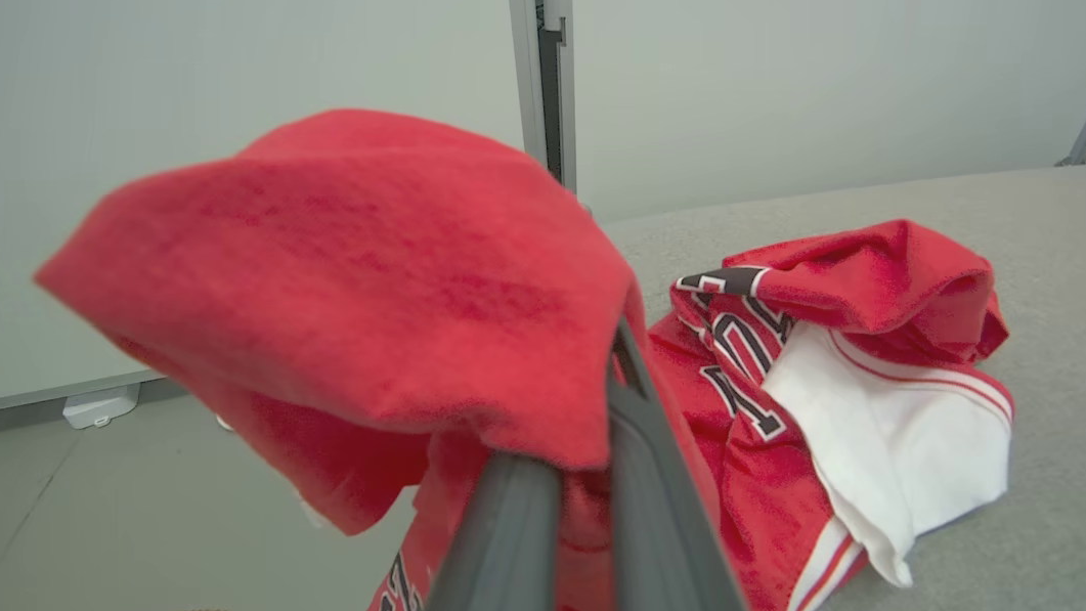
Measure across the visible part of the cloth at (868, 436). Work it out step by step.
True span ≈ 15.1 cm
Edges: (794, 242), (910, 546)
Span in pixels = sqrt((910 - 794)^2 + (546 - 242)^2) = 325 px
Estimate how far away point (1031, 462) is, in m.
0.250
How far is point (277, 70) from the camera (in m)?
0.564
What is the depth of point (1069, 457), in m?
0.250
